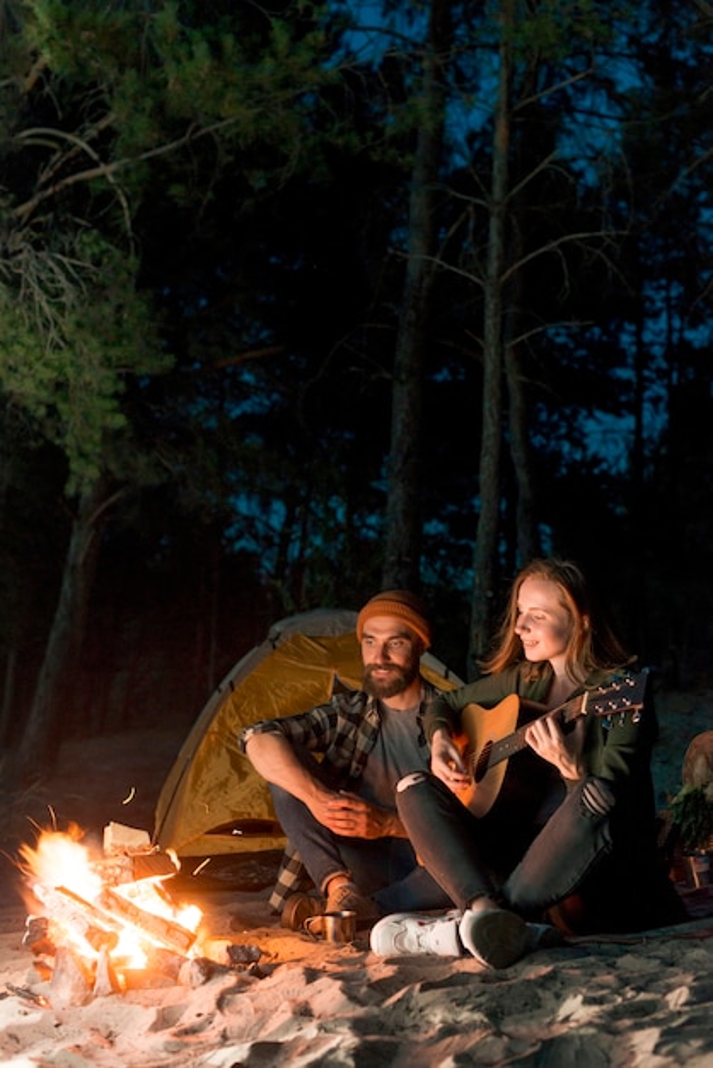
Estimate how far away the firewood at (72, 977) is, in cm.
336.2
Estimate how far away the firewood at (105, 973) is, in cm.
333.8
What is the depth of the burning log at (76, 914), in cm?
345.7
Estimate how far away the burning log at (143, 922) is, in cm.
352.9
